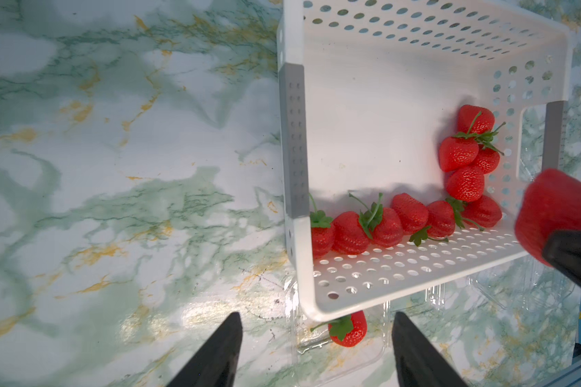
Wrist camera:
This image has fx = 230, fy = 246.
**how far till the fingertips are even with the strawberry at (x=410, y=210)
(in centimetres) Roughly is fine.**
15 cm

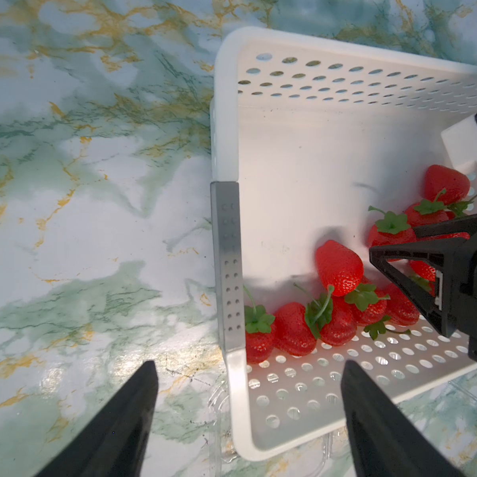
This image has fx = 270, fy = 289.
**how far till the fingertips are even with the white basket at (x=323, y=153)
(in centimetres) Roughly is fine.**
18 cm

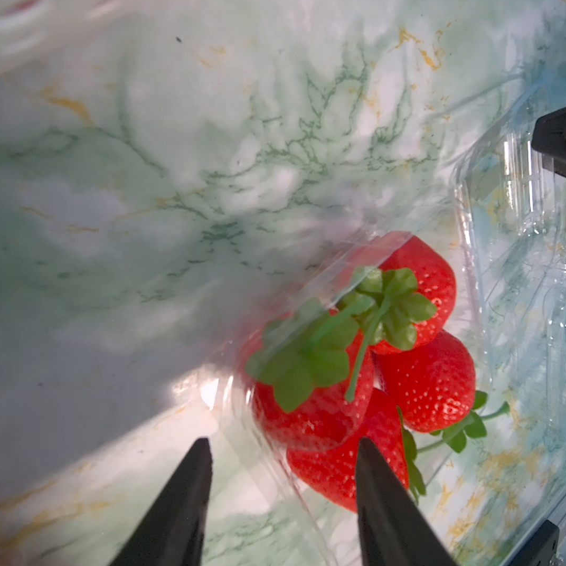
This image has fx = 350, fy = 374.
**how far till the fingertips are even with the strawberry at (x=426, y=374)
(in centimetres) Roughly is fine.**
4 cm

